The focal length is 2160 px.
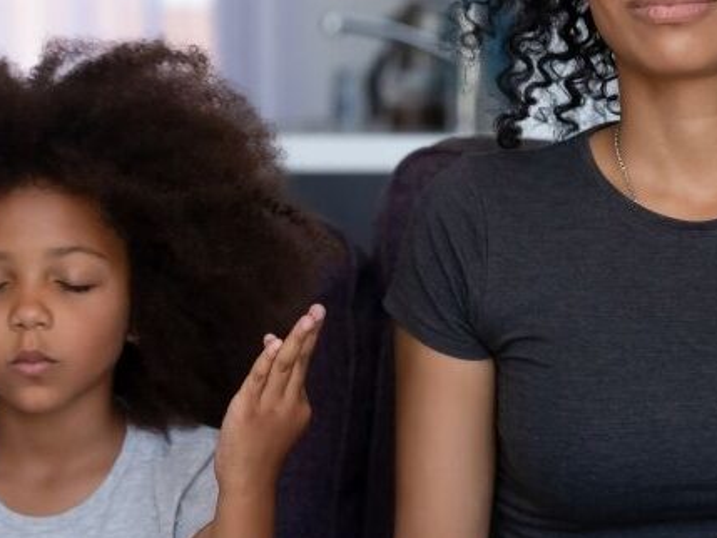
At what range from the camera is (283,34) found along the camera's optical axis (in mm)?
6171

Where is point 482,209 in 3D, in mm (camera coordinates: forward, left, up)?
(1738, -100, 48)

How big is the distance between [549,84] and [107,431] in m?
0.49

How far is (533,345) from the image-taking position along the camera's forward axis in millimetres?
1680

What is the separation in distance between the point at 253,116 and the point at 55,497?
385 millimetres

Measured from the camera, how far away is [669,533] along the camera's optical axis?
5.45 ft

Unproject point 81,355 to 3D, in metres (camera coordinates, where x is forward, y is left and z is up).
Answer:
(1.77, 0.23, -0.07)

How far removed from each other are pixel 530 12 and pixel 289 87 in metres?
4.33

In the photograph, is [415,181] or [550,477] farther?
[415,181]

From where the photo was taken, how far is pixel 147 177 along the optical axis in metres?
1.85

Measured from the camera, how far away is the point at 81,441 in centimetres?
187

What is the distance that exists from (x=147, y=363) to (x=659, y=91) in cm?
51

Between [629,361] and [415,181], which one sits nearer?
[629,361]

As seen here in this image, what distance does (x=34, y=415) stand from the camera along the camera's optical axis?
6.08ft

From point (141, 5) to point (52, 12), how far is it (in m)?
0.25

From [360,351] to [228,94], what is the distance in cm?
27

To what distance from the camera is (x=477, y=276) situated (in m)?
1.71

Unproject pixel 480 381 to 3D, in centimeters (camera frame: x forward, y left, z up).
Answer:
(171, -10, -9)

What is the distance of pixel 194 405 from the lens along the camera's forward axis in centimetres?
191

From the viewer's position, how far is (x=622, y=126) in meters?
1.76
